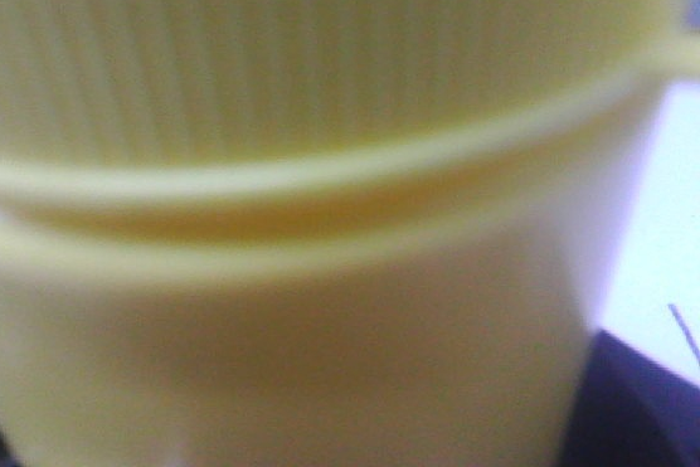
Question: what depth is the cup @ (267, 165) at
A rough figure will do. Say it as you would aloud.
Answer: seven inches

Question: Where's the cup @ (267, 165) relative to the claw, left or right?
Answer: left

